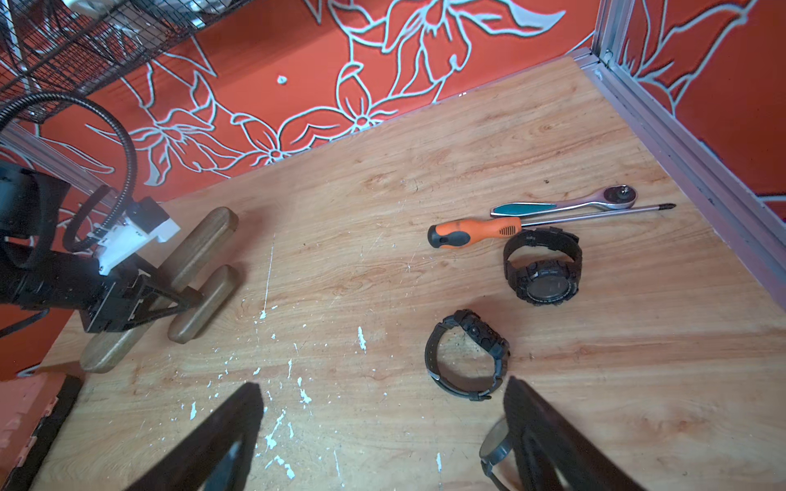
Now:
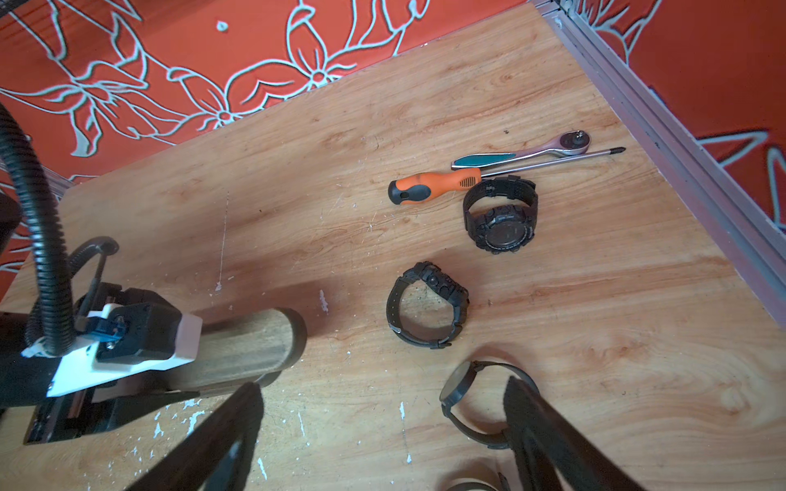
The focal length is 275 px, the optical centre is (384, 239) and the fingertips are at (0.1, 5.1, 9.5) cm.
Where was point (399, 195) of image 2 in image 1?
[438, 240]
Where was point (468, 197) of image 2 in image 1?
[508, 246]
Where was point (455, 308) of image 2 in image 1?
[496, 360]
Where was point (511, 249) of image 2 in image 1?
[554, 302]
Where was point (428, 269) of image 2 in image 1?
[469, 318]
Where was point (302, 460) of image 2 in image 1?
out of view
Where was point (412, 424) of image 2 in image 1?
[450, 479]
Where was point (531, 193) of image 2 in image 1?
[575, 248]
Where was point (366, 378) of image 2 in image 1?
[402, 423]
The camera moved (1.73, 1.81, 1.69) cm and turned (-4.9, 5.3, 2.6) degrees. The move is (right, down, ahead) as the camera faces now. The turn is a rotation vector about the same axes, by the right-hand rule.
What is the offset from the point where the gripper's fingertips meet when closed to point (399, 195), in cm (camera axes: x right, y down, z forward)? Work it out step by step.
In image 1: (438, 240)
Lens distortion: small, but non-square pixels can throw off triangulation
Depth by eye ≈ 33.3 cm
Right of the camera ≈ 1.8 cm
Down from the camera ≈ -5.0 cm
Offset = (right, down, depth) − fingertips = (1.8, -5.0, 33.3) − (0.1, 5.1, 9.5) = (1.7, -10.1, 23.8) cm
Between the fingers? no
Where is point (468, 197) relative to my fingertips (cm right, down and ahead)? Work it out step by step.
In image 1: (508, 246)
Lens distortion: small, but non-square pixels can throw off triangulation
Depth by eye ≈ 31.0 cm
Right of the camera ≈ 9.5 cm
Down from the camera ≈ -4.4 cm
Offset = (right, down, depth) − fingertips = (9.5, -4.4, 31.0) − (0.1, 5.1, 9.5) = (9.4, -9.5, 21.5) cm
Between the fingers? no
